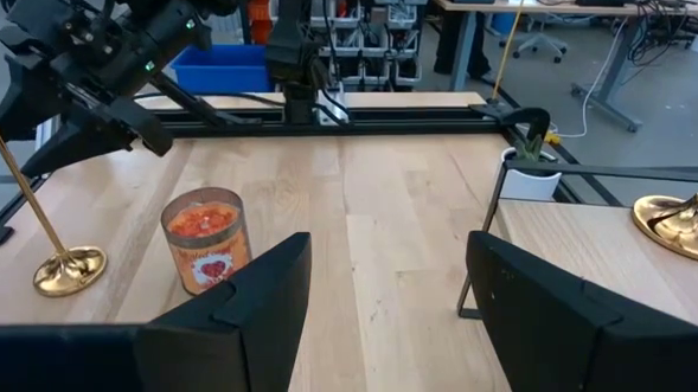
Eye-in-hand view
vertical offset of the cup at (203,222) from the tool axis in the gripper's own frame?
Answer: down by 11.4 centimetres
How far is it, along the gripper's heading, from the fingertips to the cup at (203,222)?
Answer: 24.1 centimetres
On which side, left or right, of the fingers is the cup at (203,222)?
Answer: left
